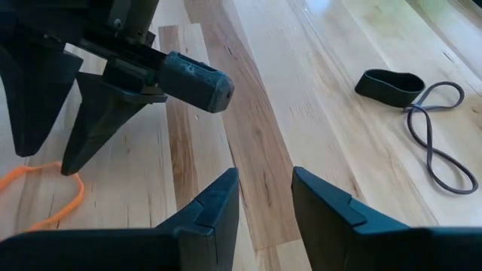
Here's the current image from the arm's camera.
measured fingertip distance to the figure eight at (429, 141):
17.1 cm
